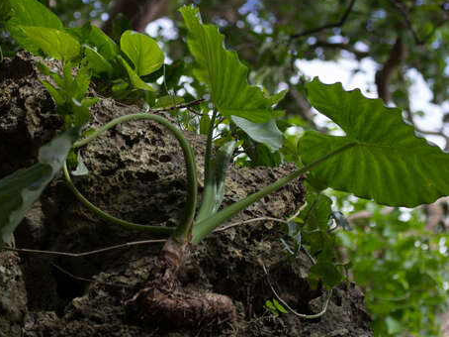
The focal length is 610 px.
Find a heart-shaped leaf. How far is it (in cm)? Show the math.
Position in the image: (224, 72)
Edge pixels: (180, 8), (259, 122)
Size in pixels = sqrt((259 - 180)^2 + (122 - 8)^2) = 139 px
Real size ≈ 25.0 cm
Distance from the camera = focal length * real size / size in pixels = 610 * 25.0 / 139 = 109.7 cm
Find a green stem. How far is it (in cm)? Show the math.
Position in the image: (254, 197)
Edge pixels: (191, 241), (355, 142)
Size in pixels = sqrt((355 - 191)^2 + (241 - 142)^2) = 192 px
Real size ≈ 33.2 cm
Distance from the camera = focal length * real size / size in pixels = 610 * 33.2 / 192 = 105.5 cm
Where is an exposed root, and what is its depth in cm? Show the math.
Position in the image: (178, 301)
Edge pixels: (152, 271), (223, 328)
Size in pixels = sqrt((223 - 152)^2 + (328 - 271)^2) = 91 px
Real size ≈ 14.7 cm
Distance from the camera = focal length * real size / size in pixels = 610 * 14.7 / 91 = 98.5 cm
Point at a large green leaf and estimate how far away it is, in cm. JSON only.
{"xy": [13, 199], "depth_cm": 89.8}
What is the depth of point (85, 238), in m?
1.143
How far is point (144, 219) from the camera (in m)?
1.162
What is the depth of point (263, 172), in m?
1.293
